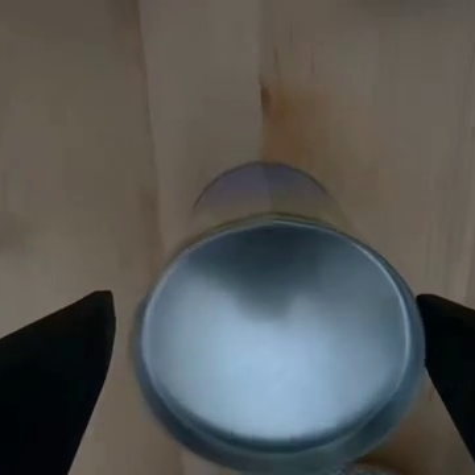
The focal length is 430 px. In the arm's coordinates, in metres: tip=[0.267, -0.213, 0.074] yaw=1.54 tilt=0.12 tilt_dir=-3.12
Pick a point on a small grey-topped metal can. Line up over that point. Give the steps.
Small grey-topped metal can: pixel (279, 335)
Spot straight below the gripper: (273, 315)
Gap right in the image ≈ 0.000 m
Gap up in the image ≈ 0.002 m
Image right, in the arm's axes = (cos(yaw), sin(yaw)) = (cos(1.54), sin(1.54)) = (0.031, 1.000)
Image up, in the arm's axes = (-sin(yaw), cos(yaw)) = (-1.000, 0.031)
Move = gap right × image right + gap up × image up = 0.000 × (0.031, 1.000) + 0.002 × (-1.000, 0.031) = (-0.002, 0.000) m
Goal = tip + move = (0.267, -0.213) + (-0.002, 0.000) = (0.265, -0.213) m
Distance to move = √((-0.002)² + 0.000²) = 0.002 m
Lined up before moving (within 0.02 m)? 0.002 < 0.02, so yes
